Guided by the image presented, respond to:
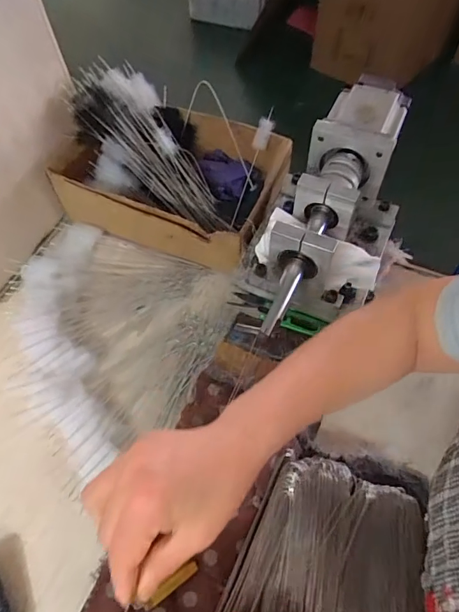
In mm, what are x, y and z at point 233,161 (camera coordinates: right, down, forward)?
(5, -210, 638)

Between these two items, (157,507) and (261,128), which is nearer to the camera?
(157,507)

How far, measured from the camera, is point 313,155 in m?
0.495

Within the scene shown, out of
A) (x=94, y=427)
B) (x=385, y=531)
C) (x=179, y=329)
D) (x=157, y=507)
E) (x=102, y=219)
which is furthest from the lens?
(x=102, y=219)

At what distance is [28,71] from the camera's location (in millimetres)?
516

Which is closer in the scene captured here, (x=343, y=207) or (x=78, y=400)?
(x=343, y=207)

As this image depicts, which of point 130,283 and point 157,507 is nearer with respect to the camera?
point 157,507

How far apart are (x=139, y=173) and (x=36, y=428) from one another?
0.342 m

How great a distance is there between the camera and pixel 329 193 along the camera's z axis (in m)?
0.430

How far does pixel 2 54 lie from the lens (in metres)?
0.480

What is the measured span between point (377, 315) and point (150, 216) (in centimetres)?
30.8

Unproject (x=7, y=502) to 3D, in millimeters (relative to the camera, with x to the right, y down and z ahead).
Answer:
(-227, 201, 449)

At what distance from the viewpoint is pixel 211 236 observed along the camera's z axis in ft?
1.719

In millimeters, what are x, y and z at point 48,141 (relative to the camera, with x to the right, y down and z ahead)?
(-238, -217, 578)

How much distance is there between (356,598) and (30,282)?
0.505 metres

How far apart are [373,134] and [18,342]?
45.2 cm

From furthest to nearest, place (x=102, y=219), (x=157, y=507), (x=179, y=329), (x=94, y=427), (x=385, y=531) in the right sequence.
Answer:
(x=102, y=219), (x=179, y=329), (x=94, y=427), (x=385, y=531), (x=157, y=507)

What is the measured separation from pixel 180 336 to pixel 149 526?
301 millimetres

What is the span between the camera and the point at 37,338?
504mm

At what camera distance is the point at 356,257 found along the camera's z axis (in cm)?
46.7

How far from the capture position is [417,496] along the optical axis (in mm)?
429

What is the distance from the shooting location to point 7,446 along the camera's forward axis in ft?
1.526
